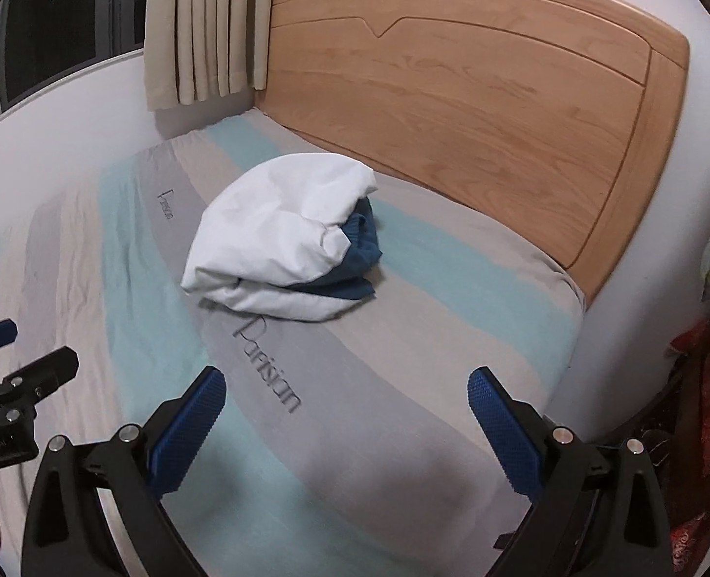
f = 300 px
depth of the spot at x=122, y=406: 11 in
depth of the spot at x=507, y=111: 16 in
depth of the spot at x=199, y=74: 29 in
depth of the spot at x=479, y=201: 21 in
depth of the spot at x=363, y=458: 10 in
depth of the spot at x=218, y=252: 12 in
